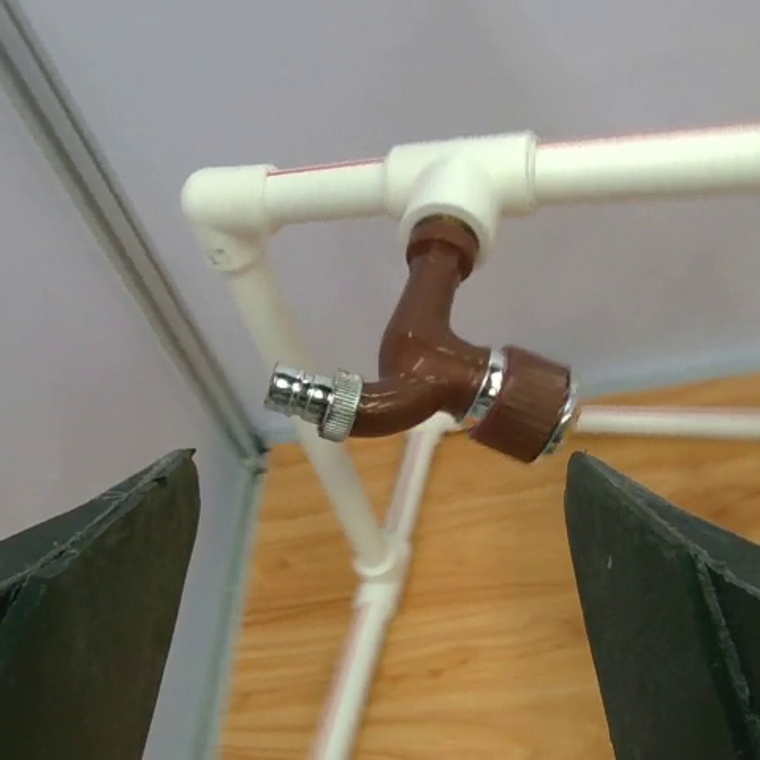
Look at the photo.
1. How far is the dark brown faucet near column 425, row 357 beyond where the jaws currently end, along the gripper axis? [centimetres] Round it.
I'd say 7 centimetres.
